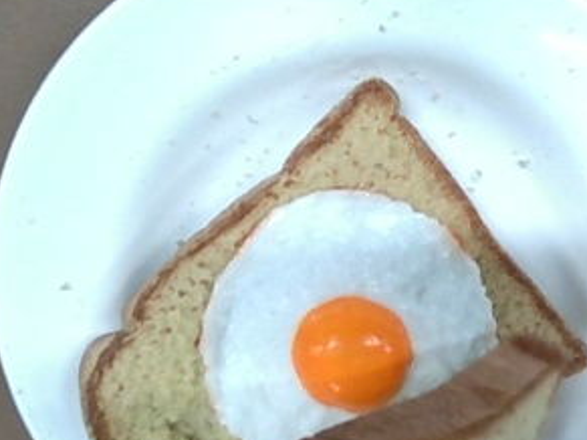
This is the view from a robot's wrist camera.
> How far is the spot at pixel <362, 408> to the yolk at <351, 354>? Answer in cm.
1.6
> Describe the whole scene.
A white plate with small specks on it fills most of the view, on a brownish surface. On the plate is a slice of bread with a brown crust and a fried egg on top. Another piece with a brown edge covers part of the egg at the bottom right.
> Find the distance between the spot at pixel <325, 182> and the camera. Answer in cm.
23.3
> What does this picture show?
It shows a fried egg on a slice of bread on a white plate, with another brown-crusted piece partly over it.
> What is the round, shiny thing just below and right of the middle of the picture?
It is an orange egg yolk.
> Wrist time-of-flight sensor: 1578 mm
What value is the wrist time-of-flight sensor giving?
The wrist time-of-flight sensor reads 1578 mm.
